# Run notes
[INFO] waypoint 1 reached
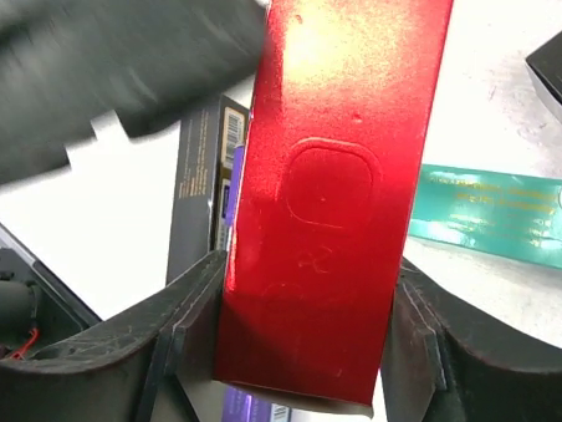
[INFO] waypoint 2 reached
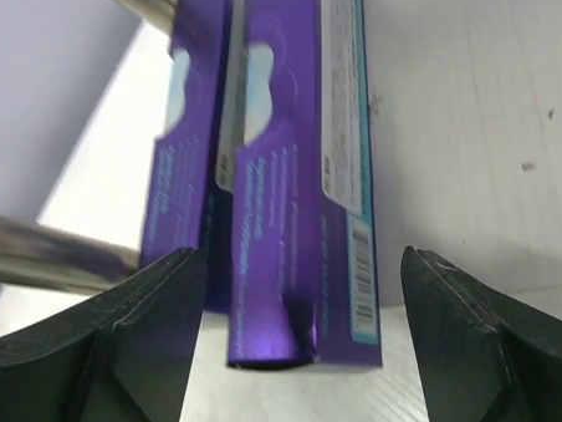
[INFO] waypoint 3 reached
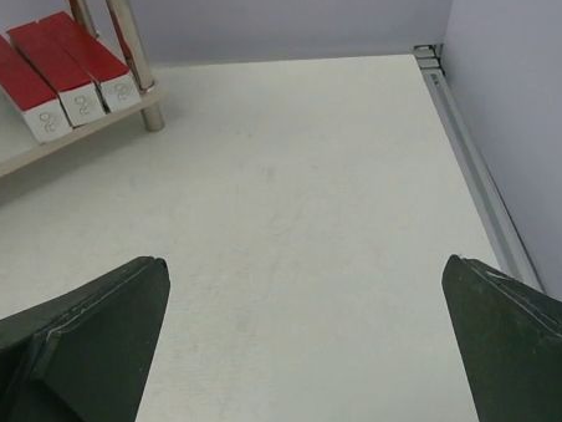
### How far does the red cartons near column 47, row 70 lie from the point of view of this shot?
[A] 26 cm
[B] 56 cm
[B] 56 cm

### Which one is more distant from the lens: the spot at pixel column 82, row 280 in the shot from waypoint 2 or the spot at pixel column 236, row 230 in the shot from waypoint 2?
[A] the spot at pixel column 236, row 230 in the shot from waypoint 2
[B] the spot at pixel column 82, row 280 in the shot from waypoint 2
[B] the spot at pixel column 82, row 280 in the shot from waypoint 2

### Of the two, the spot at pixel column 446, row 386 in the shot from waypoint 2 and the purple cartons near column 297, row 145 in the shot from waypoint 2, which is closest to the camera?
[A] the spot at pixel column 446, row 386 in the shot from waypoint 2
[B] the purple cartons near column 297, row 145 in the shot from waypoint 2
[A] the spot at pixel column 446, row 386 in the shot from waypoint 2

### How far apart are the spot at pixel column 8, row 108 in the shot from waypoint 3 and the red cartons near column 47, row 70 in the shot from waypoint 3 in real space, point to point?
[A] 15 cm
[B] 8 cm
[B] 8 cm

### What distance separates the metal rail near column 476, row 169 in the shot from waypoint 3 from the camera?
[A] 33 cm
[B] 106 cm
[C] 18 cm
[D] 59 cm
[D] 59 cm

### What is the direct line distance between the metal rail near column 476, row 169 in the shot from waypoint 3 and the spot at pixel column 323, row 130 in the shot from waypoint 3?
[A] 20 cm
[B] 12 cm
[A] 20 cm

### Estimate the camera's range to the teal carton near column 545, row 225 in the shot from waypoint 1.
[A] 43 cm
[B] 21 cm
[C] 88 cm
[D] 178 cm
[B] 21 cm

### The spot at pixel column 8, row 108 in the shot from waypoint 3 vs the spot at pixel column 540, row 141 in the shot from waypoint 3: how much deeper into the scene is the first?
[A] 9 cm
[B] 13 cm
[A] 9 cm

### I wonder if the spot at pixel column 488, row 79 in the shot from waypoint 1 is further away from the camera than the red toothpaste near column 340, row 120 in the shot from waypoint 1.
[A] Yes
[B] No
[A] Yes

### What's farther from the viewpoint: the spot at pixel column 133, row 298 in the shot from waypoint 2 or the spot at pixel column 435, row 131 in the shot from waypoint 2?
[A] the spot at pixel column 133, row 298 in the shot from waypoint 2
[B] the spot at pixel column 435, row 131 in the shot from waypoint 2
[B] the spot at pixel column 435, row 131 in the shot from waypoint 2

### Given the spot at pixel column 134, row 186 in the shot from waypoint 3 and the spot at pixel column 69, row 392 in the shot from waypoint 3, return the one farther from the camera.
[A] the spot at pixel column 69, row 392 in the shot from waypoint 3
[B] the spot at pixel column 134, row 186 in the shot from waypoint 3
[B] the spot at pixel column 134, row 186 in the shot from waypoint 3

